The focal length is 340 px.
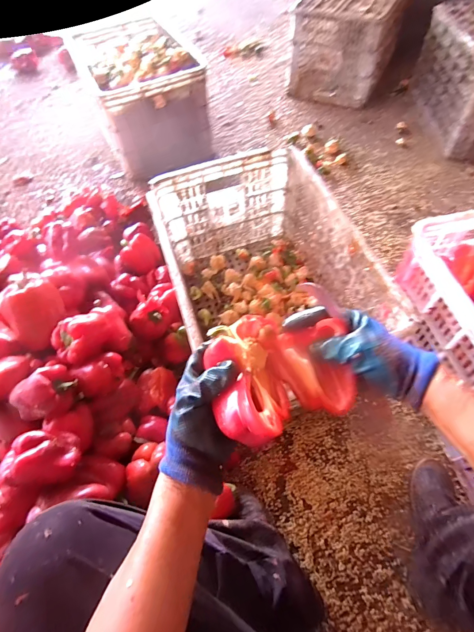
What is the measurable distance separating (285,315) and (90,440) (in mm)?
503

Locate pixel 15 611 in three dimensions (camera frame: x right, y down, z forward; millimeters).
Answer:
(-190, 253, 294)

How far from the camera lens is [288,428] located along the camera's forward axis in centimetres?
72.8

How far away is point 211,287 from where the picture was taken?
907 millimetres

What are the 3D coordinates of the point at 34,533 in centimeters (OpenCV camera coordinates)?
(-19.0, 20.5, 32.3)

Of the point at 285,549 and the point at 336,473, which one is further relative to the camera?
the point at 336,473

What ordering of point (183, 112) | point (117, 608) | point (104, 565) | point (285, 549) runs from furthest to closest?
point (183, 112), point (285, 549), point (104, 565), point (117, 608)

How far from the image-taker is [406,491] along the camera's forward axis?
65.4 centimetres

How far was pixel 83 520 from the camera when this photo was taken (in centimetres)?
34.9

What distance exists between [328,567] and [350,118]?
1.45 metres

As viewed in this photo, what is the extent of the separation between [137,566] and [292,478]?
0.45 meters

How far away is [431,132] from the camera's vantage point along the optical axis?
118.3 cm

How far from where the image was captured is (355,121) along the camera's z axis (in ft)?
4.39

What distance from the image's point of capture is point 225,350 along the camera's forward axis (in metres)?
0.37

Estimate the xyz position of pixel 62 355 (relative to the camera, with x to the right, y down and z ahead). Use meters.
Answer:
(-0.310, 0.070, 0.608)

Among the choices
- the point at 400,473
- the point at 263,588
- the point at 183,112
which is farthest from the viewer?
the point at 183,112

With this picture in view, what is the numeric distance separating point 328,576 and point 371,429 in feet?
0.90

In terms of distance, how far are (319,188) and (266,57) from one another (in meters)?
1.18

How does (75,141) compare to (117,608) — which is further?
(75,141)

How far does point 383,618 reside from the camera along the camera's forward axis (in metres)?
0.56

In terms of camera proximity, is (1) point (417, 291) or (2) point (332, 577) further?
(1) point (417, 291)

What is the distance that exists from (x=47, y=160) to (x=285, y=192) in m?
0.97

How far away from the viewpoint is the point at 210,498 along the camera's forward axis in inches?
13.38
